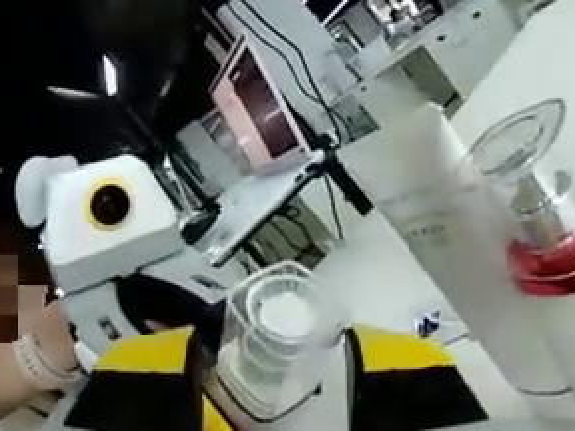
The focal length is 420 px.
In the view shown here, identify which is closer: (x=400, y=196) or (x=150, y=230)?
(x=400, y=196)

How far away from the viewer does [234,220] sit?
0.755 meters

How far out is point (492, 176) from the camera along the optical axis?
0.111 metres

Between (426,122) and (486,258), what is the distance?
56 millimetres

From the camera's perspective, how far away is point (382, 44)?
140.02 inches

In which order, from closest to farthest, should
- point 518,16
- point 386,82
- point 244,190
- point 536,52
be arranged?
point 536,52
point 244,190
point 518,16
point 386,82

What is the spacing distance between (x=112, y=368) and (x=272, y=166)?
0.779m

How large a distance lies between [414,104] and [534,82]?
10.526ft

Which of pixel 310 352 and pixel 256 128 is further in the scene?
pixel 256 128

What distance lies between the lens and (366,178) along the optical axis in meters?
0.168

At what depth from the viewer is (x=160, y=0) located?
58.3cm

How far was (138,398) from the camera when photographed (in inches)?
2.92

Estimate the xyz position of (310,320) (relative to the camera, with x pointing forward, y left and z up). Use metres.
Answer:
(0.107, -0.006, -0.027)

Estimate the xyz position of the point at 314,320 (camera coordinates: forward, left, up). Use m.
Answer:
(0.107, -0.007, -0.027)

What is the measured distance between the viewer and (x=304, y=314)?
0.108 meters

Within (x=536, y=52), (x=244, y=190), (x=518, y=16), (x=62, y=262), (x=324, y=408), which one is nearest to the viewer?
(x=62, y=262)

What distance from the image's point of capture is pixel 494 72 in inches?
31.46

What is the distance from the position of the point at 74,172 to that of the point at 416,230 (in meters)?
0.170

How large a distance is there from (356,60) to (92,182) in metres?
3.843

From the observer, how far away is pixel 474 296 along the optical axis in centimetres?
15.7

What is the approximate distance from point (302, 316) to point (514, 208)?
6.9cm

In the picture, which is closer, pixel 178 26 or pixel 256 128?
pixel 178 26

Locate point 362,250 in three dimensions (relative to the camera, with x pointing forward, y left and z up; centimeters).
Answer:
(59.4, -10.6, -5.1)
